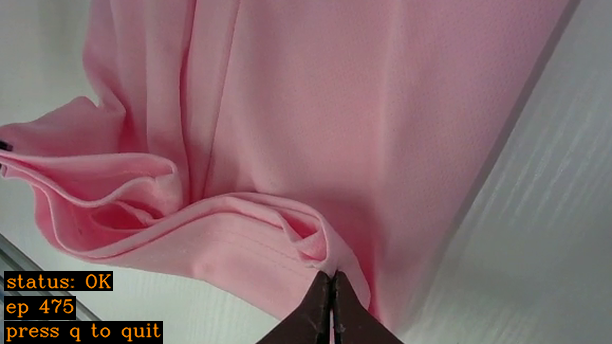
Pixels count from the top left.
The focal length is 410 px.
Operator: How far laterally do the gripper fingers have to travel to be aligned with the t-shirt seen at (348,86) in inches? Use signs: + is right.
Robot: 0.3
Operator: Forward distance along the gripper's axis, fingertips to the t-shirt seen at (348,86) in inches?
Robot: 2.4
